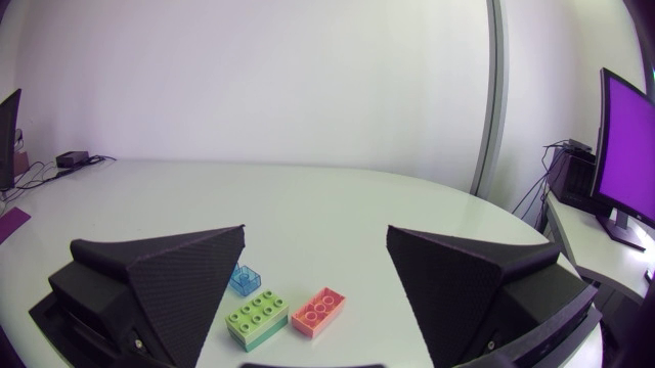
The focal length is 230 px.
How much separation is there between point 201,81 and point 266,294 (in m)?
0.751

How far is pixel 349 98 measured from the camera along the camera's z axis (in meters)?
0.742

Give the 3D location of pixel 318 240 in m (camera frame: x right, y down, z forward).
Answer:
(0.000, 0.120, 0.395)

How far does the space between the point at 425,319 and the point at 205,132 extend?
0.850 metres

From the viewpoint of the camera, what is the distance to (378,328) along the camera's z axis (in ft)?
0.728

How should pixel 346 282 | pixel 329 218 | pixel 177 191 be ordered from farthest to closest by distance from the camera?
pixel 177 191, pixel 329 218, pixel 346 282

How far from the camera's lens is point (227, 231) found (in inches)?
3.53

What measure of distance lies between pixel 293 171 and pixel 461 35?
81.9 centimetres

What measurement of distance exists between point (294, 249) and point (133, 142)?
2.898 feet

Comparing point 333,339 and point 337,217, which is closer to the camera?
point 333,339

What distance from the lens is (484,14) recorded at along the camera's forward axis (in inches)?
24.19

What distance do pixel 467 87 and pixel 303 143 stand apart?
26.31 inches

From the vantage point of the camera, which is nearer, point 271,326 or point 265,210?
point 271,326

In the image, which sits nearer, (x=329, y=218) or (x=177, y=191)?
(x=329, y=218)

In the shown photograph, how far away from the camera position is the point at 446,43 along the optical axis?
671mm

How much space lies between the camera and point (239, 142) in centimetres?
78.0

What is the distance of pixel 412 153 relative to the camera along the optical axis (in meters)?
0.810

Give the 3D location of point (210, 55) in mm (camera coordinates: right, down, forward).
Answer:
(-376, -403, 672)

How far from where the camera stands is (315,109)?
75.2cm

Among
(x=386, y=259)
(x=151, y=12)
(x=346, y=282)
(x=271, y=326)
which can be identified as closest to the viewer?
(x=271, y=326)

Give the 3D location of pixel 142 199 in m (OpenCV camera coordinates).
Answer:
(-0.451, 0.071, 0.469)

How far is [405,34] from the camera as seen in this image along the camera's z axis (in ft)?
2.184

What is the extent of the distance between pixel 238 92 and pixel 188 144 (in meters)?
0.279
